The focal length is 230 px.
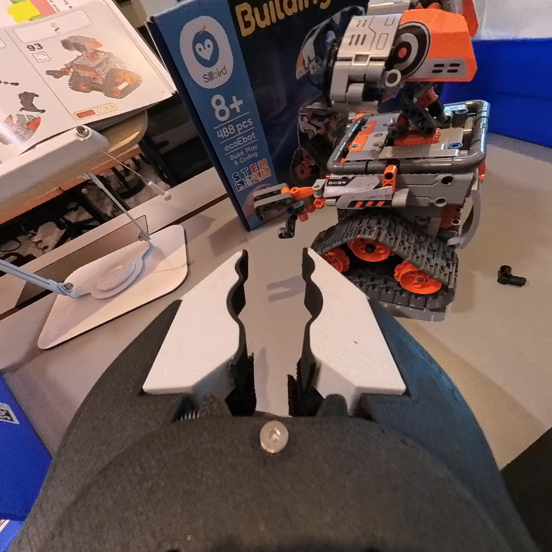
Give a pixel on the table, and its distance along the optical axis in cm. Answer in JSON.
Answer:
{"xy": [448, 358], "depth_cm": 17.4}

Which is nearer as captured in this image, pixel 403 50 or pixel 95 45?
pixel 403 50

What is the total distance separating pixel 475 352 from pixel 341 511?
190 millimetres

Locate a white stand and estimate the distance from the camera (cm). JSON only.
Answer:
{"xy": [119, 283], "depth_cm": 34.0}

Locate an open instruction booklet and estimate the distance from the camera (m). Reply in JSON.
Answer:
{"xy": [74, 74], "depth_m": 0.238}

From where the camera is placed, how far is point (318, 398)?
7.06 inches

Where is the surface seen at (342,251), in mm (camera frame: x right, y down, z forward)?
(63, -24, 220)

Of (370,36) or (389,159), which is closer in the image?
(370,36)

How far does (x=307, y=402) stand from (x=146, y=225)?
0.443 meters

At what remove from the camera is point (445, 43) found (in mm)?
107

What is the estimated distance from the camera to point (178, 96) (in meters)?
1.132

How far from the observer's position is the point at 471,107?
17.2 cm

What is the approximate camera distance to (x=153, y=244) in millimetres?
396

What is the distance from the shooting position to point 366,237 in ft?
0.550

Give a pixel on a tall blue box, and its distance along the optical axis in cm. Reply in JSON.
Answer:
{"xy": [221, 119], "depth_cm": 23.7}

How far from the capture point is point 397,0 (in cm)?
14.0

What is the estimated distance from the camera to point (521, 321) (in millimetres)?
175

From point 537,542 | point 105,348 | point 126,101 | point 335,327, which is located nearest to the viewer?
point 335,327

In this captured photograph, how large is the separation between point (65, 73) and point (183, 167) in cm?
119.8

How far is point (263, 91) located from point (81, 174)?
212 millimetres

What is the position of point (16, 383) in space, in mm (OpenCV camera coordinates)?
(-318, 132, 284)
